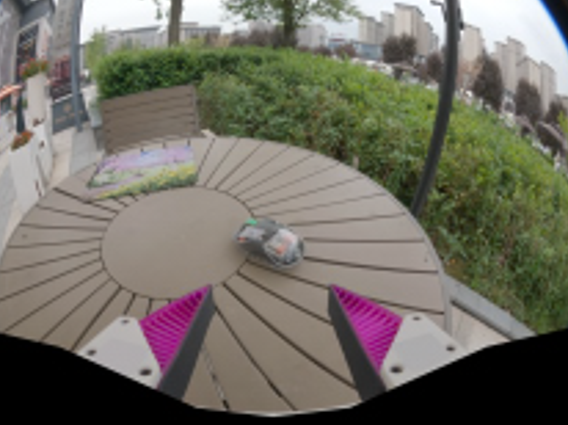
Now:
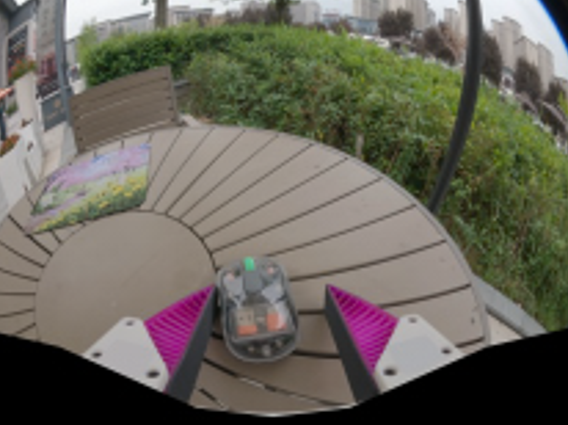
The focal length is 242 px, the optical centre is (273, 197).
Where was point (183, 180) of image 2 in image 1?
[224, 171]
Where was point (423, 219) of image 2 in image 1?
[390, 201]
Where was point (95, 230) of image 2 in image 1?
[158, 198]
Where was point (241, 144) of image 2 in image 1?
[262, 151]
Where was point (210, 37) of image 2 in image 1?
[221, 57]
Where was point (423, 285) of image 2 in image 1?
[387, 235]
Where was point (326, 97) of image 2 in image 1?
[327, 122]
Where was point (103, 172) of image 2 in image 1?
[154, 162]
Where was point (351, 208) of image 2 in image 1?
[340, 192]
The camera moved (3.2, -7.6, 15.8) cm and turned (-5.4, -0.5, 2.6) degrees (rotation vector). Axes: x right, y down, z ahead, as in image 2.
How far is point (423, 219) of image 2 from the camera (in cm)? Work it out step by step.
In image 1: (390, 201)
Lens distortion: too large to triangulate
Depth by eye ≈ 29.1 cm
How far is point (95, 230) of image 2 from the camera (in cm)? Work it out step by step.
In image 1: (158, 198)
Lens distortion: too large to triangulate
Depth by eye ≈ 26.2 cm
